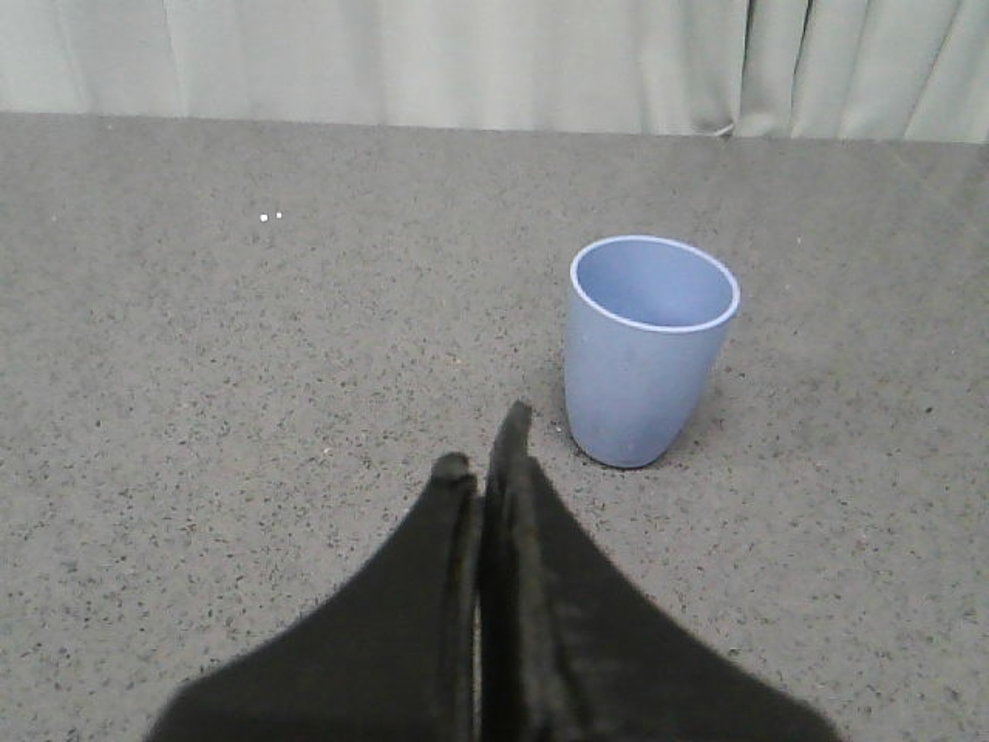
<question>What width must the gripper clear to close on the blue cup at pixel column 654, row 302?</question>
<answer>6.9 cm.</answer>
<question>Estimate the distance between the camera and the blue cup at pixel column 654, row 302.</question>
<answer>40.2 cm.</answer>
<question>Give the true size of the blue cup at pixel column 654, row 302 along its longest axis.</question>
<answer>11.7 cm.</answer>
